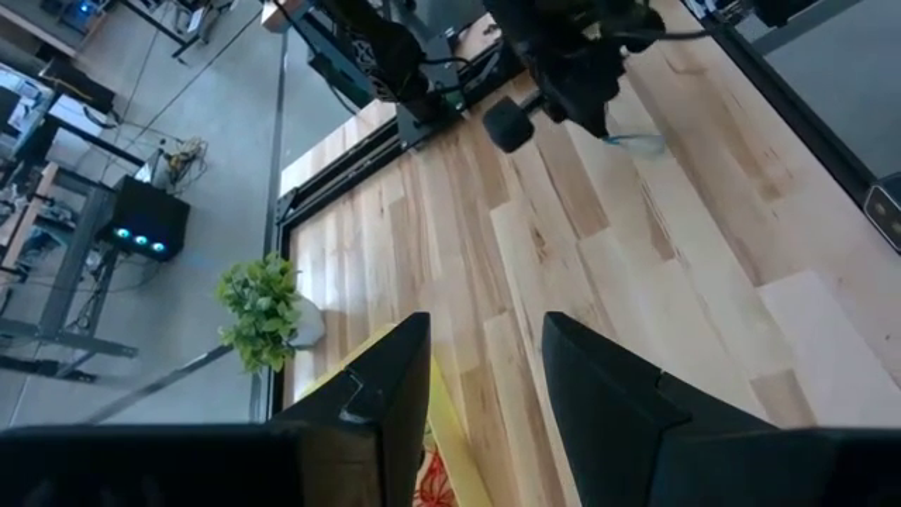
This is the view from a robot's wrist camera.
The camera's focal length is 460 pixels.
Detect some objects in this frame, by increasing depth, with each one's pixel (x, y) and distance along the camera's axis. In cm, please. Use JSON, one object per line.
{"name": "green potted plant", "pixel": [273, 321], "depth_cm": 60.5}
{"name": "black computer tower", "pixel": [145, 220], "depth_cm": 332.5}

